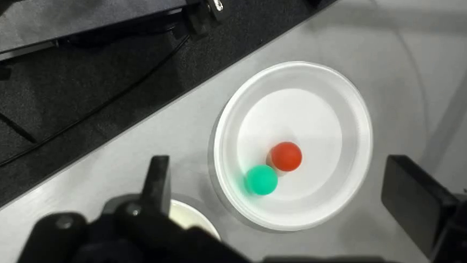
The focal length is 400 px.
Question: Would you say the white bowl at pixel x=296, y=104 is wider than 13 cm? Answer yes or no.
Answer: Yes.

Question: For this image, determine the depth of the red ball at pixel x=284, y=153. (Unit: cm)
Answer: 50.2 cm.

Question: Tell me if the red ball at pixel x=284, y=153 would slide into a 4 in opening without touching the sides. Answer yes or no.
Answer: Yes.

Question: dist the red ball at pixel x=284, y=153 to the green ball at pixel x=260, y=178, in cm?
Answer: 4.4 cm.

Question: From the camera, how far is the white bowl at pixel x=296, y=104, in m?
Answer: 0.533 m.

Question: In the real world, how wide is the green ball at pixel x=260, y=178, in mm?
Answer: 39 mm.

